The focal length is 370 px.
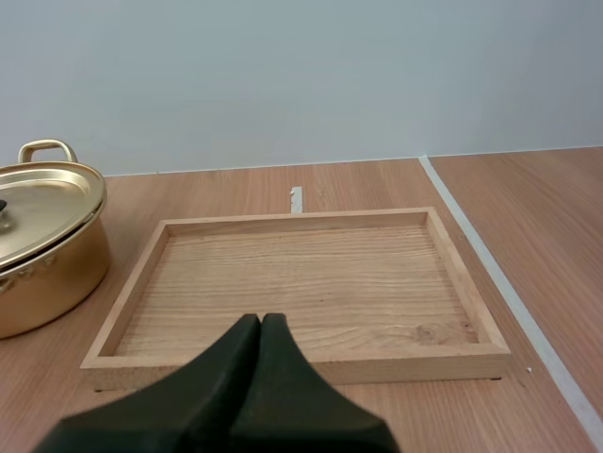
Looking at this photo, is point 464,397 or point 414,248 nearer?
point 464,397

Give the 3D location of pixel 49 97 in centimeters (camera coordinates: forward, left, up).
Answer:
(41.9, 29.5, 15.4)

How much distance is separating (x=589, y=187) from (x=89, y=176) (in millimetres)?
506

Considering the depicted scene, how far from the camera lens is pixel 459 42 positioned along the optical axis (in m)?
0.391

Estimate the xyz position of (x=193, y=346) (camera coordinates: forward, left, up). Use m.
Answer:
(0.248, 0.075, -0.079)

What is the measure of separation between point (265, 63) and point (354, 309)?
287mm

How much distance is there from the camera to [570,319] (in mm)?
257

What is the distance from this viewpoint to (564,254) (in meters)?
0.311

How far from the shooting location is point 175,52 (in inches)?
15.40

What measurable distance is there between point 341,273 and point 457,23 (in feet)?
0.966

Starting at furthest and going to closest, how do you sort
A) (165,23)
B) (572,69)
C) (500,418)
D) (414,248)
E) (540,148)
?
(540,148)
(572,69)
(165,23)
(414,248)
(500,418)

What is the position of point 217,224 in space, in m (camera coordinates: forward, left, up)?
(0.344, 0.081, 0.006)

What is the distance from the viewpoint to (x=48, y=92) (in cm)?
41.5

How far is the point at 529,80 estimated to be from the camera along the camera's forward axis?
41.8 centimetres

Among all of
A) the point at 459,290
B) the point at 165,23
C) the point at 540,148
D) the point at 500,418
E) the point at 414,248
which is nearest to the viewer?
the point at 500,418

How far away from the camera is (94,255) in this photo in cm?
29.9

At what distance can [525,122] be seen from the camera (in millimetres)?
449

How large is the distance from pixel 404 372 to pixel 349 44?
33.1 centimetres

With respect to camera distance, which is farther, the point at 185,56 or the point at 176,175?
the point at 176,175

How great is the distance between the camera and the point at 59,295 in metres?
0.275

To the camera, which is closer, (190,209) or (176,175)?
(190,209)

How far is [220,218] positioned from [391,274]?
0.164 meters

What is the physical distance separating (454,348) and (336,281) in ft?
0.335
